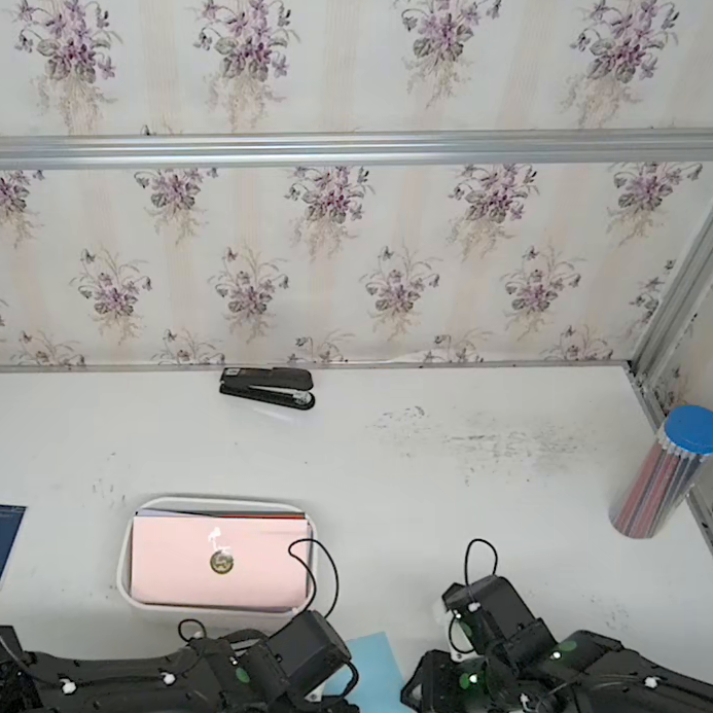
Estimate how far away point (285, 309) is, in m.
1.19
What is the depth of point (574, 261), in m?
1.15
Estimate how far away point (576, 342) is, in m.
1.25
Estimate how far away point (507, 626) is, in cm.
69.8
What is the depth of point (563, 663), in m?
0.64
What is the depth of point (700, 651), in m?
0.93
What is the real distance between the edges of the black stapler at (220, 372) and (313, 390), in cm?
15.0
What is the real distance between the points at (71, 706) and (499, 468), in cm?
79.6
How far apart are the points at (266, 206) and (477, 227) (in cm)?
31.1
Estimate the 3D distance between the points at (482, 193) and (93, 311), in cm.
60.9
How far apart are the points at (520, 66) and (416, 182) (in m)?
0.19
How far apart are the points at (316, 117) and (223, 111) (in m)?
0.12
